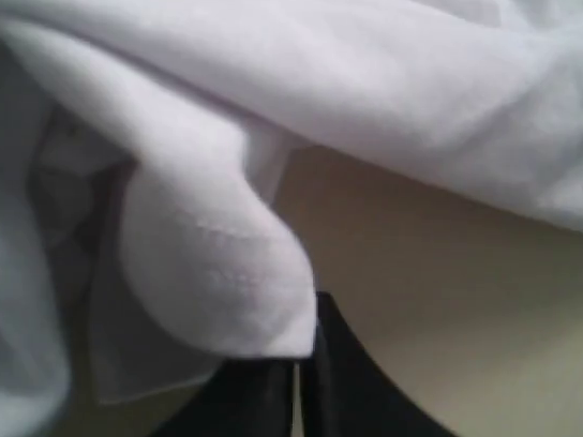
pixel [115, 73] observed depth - 0.097 m
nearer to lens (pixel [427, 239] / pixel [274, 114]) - pixel [274, 114]
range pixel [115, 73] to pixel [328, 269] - 0.082 m
